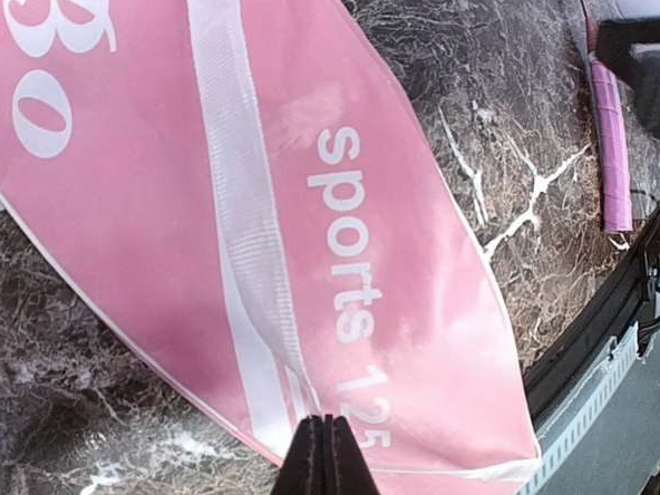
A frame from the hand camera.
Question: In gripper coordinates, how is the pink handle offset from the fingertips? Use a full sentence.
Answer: From the current fingertip position, the pink handle is reached by moving 0.257 m to the right, 0.055 m up and 0.207 m forward.

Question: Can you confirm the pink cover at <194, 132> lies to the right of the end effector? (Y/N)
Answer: N

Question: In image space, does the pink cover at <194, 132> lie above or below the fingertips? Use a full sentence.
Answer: In the image, the pink cover at <194, 132> is above the fingertips.

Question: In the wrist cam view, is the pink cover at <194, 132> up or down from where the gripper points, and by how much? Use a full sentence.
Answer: Aligning the fingers with the pink cover at <194, 132>, as seen in the wrist camera, takes a vertical move of 0.066 m up.

